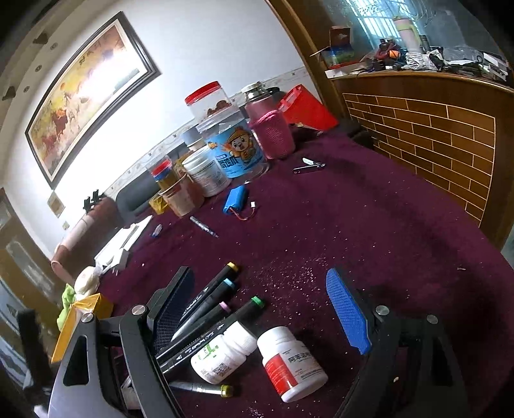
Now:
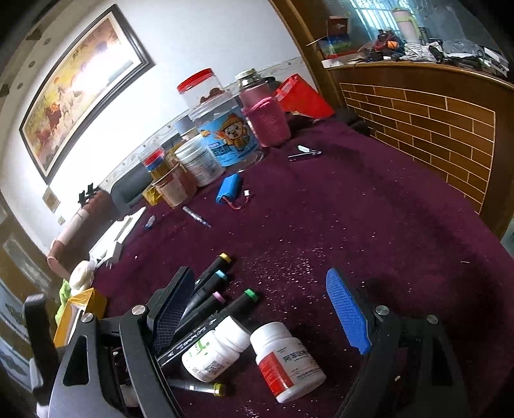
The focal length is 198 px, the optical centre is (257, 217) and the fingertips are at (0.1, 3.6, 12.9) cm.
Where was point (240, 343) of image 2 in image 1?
[247, 346]
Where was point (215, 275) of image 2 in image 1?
[223, 283]
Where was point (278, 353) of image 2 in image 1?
[284, 354]
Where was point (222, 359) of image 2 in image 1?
[230, 361]
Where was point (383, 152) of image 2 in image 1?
[384, 165]
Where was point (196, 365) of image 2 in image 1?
[204, 367]
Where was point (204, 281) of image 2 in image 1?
[212, 289]
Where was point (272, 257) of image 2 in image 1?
[277, 266]
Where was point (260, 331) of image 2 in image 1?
[266, 334]
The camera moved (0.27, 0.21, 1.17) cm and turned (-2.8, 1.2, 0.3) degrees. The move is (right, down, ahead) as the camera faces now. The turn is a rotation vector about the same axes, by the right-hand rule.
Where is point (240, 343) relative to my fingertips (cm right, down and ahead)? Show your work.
Same point in image 1: (247, 346)
Lens distortion: too large to triangulate
Depth by eye ~ 13.1 cm
Right of the camera ~ -1.4 cm
Down from the camera ~ 9.8 cm
Offset = (right, down, depth) - fingertips = (-1.4, 9.8, 13.1) - (0.1, 3.6, 12.9) = (-1.5, 6.2, 0.2) cm
Between the fingers? no
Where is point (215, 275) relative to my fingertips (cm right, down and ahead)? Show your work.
Same point in image 1: (223, 283)
Lens distortion: small
With the camera's turn undone = (223, 283) rotated by (2.8, -1.2, -0.3) degrees = (220, 273)
Shift in x = 220 - 215 = 5 px, too small to triangulate
Depth by eye ~ 20.8 cm
Right of the camera ~ -4.7 cm
Down from the camera ~ 6.4 cm
Offset = (right, down, depth) - fingertips = (-4.7, 6.4, 20.8) - (0.1, 3.6, 12.9) = (-4.8, 2.8, 7.9) cm
Between the fingers? no
